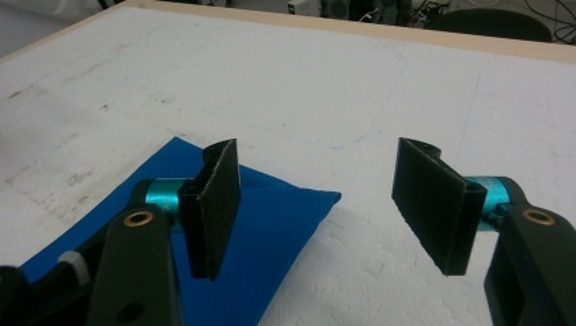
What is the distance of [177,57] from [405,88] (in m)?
0.305

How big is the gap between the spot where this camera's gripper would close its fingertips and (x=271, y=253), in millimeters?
93

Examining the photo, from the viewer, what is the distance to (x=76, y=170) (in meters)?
0.278

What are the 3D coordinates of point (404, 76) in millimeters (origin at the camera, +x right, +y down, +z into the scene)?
(122, -90, 308)

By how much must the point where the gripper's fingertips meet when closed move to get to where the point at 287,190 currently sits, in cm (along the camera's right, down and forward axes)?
(-0.9, 1.4, 10.1)

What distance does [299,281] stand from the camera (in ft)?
0.593

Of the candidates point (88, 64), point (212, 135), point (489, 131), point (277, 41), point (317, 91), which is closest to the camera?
point (489, 131)

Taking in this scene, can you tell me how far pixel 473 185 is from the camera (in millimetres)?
74

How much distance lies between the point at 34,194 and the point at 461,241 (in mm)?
330

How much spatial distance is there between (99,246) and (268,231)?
0.445 ft

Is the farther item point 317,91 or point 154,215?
point 317,91

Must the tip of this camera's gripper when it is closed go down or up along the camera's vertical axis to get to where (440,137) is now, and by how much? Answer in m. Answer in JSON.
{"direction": "up", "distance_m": 0.027}

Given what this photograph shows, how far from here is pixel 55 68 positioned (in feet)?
1.457

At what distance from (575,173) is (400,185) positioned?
183 millimetres

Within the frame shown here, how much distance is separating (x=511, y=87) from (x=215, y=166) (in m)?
0.306

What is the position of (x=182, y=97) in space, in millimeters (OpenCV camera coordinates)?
(-121, -75, 339)

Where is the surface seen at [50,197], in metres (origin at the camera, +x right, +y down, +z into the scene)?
(-0.208, 0.031, 0.257)

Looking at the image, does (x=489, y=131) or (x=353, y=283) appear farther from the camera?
(x=489, y=131)

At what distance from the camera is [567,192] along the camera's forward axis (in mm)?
196

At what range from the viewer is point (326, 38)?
0.389 meters

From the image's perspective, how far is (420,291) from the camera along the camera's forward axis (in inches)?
6.59

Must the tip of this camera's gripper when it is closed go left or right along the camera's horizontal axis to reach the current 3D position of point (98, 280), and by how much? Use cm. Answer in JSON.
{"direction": "left", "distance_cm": 4.1}

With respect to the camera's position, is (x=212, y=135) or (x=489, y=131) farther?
(x=212, y=135)

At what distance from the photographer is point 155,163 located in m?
0.262

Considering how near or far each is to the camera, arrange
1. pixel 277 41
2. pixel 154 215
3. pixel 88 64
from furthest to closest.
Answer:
1. pixel 88 64
2. pixel 277 41
3. pixel 154 215

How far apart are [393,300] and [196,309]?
0.374 feet

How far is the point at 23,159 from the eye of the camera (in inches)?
11.82
